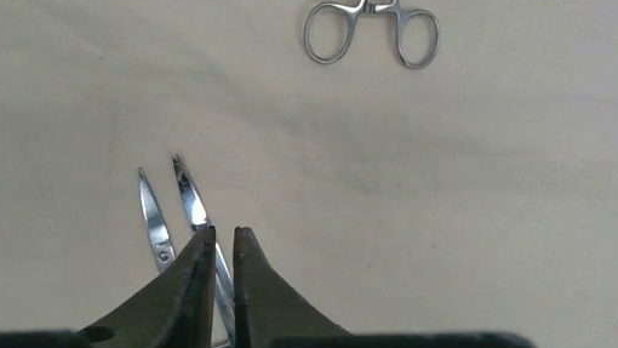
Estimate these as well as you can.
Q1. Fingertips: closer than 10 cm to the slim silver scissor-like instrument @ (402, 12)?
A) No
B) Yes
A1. A

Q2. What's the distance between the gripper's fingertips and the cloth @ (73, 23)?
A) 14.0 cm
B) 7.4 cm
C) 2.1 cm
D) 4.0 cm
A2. A

